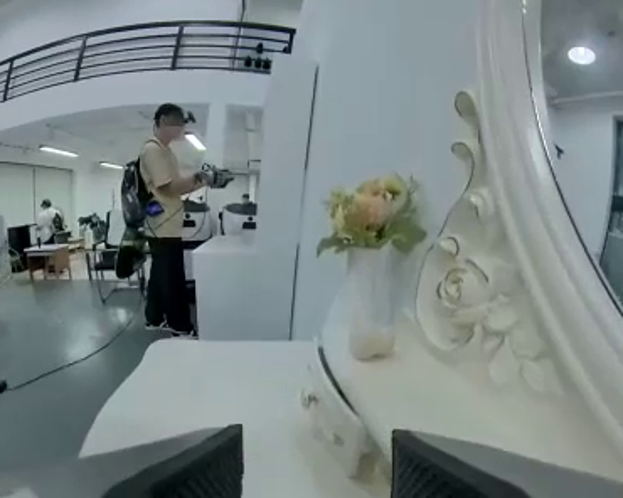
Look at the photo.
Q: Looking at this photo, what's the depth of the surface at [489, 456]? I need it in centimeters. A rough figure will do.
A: 5 cm
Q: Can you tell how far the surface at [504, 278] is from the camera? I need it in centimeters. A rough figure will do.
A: 20 cm
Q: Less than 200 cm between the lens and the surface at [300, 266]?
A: Yes
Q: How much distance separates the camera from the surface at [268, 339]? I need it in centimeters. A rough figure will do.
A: 155 cm
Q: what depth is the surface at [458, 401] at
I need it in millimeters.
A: 198 mm
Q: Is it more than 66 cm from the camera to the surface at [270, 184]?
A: Yes
